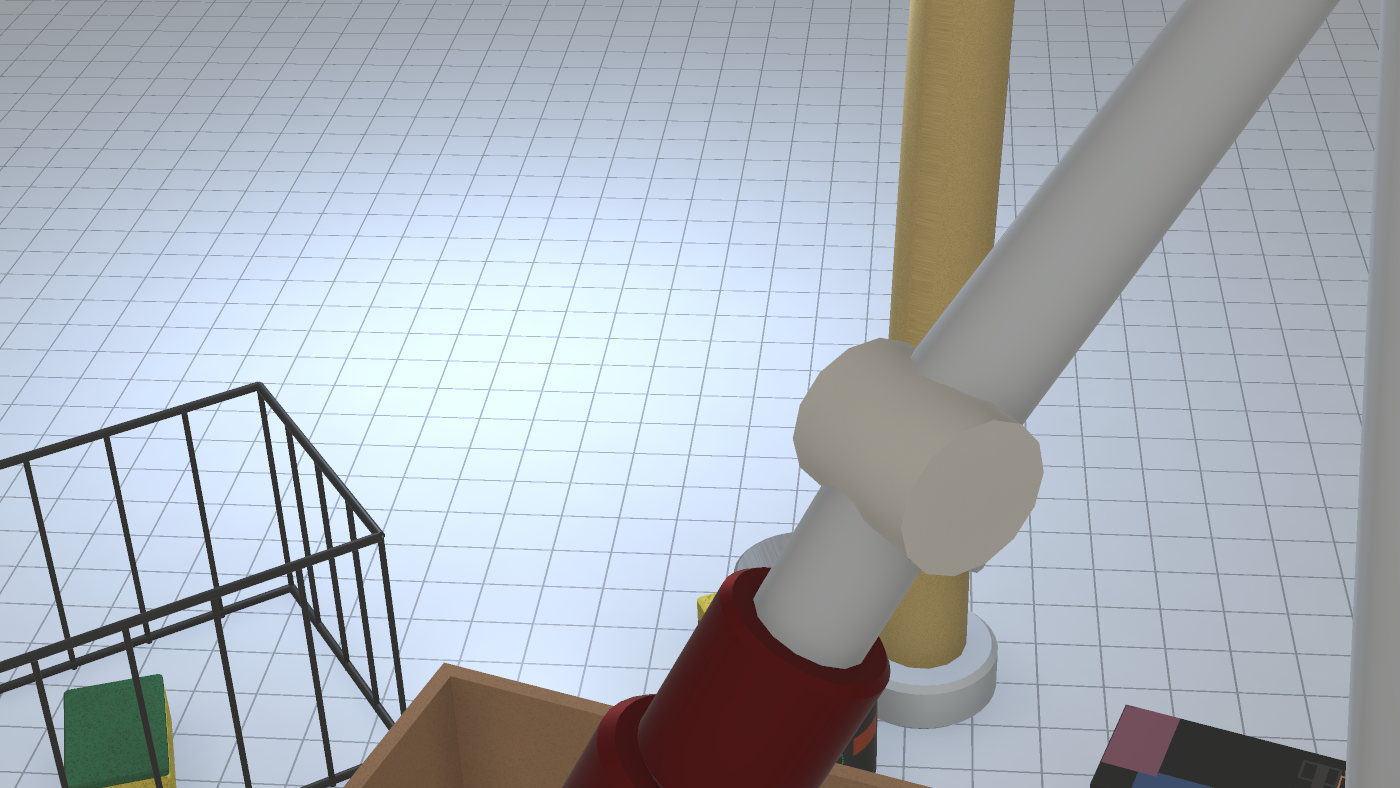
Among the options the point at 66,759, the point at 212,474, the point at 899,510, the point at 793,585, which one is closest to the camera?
the point at 899,510

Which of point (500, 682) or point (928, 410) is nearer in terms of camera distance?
point (928, 410)

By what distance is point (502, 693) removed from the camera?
1218 millimetres

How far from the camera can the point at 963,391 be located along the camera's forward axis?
0.65m

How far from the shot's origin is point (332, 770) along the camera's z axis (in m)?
1.32

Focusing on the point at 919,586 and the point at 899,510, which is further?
the point at 919,586

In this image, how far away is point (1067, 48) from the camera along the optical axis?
2.25 meters

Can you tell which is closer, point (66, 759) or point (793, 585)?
point (793, 585)

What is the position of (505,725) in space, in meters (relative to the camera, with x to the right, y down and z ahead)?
(-0.110, 0.188, 1.230)

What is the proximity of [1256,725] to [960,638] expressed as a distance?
191mm

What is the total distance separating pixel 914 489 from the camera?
627mm

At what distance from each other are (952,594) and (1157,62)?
685mm

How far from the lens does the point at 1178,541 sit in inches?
59.70

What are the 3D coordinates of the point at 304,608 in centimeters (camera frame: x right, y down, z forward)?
(-22.9, 12.4, 125.6)

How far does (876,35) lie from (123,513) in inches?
45.16

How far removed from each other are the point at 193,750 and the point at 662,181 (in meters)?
0.83

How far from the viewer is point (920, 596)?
4.343 feet

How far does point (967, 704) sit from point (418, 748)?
1.161 feet

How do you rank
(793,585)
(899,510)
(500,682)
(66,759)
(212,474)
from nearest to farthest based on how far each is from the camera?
1. (899,510)
2. (793,585)
3. (500,682)
4. (66,759)
5. (212,474)

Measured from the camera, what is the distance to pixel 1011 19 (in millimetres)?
1187

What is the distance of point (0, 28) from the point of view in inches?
93.77

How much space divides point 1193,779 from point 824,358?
616 millimetres

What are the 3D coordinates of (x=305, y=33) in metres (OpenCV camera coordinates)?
(-0.425, -0.389, 2.344)
